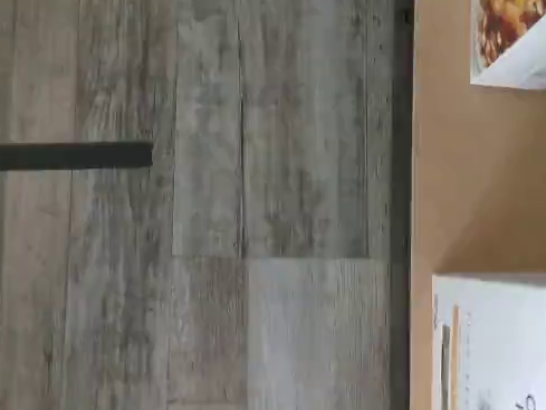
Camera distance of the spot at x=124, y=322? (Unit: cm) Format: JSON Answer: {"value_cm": 46.3}
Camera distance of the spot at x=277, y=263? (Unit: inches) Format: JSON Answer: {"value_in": 18.3}
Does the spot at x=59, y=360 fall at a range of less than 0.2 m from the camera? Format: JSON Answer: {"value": false}
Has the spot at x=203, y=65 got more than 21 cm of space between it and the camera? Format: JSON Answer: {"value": true}
